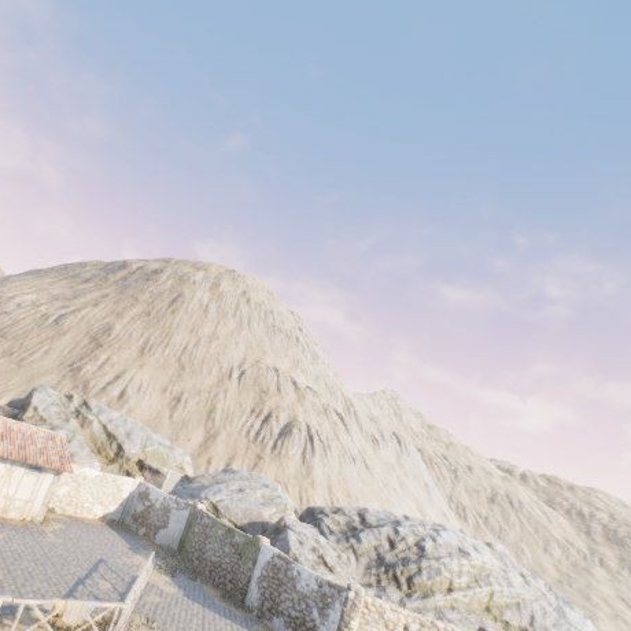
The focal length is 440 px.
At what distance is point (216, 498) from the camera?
90.6ft

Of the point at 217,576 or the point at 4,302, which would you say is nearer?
the point at 217,576

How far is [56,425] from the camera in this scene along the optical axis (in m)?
30.5

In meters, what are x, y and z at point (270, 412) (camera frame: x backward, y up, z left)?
(-62.86, -14.50, 6.74)

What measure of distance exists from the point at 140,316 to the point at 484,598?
6512 centimetres

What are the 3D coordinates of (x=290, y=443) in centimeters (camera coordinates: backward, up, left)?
(-5688, -1730, 356)

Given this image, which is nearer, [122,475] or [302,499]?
[122,475]

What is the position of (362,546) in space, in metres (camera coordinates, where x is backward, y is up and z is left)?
(-25.99, -14.12, -2.77)

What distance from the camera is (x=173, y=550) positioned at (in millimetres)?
24933

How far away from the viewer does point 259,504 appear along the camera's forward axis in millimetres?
27996

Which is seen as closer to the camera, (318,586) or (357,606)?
(357,606)

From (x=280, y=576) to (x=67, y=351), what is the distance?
173 ft

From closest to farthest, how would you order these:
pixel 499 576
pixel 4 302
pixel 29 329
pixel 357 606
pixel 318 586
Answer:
pixel 357 606
pixel 318 586
pixel 499 576
pixel 29 329
pixel 4 302

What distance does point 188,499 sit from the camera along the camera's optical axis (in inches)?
1096

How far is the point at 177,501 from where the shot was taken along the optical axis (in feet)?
87.8

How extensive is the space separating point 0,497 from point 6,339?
4750 cm

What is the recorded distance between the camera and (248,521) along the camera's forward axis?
87.4ft

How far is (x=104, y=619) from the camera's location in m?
13.5

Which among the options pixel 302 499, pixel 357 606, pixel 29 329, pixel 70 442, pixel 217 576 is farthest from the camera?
pixel 29 329

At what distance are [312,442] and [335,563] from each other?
3627 centimetres

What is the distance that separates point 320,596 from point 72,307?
68620 mm

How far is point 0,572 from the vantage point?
47.2 ft

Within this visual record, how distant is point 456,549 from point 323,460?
31.8m
